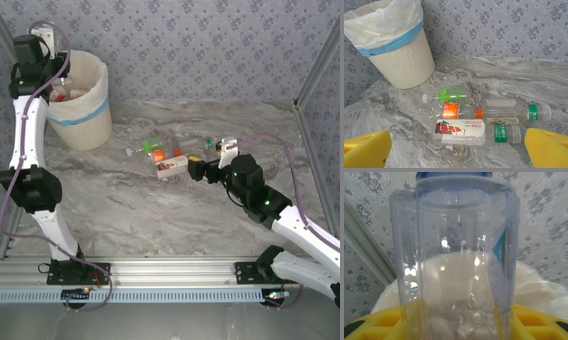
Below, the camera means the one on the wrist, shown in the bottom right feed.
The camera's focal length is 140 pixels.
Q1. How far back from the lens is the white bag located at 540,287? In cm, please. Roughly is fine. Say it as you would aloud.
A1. nineteen centimetres

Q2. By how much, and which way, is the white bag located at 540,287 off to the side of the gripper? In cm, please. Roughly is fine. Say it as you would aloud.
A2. eleven centimetres right

